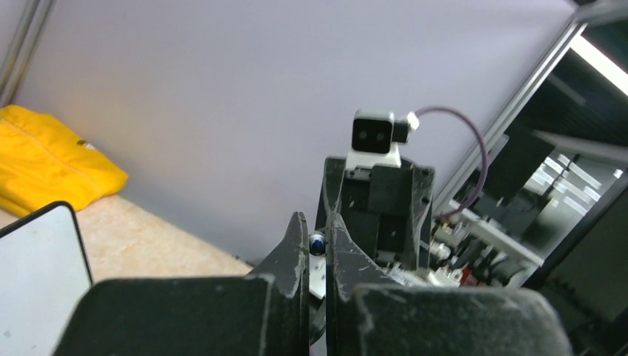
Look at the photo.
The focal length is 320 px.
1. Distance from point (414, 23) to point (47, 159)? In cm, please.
83.3 cm
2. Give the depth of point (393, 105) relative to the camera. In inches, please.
30.5 in
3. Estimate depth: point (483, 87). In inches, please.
30.3 in
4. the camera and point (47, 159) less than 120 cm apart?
Yes
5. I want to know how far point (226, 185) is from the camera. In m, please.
0.815 m
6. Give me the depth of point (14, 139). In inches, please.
24.4 in
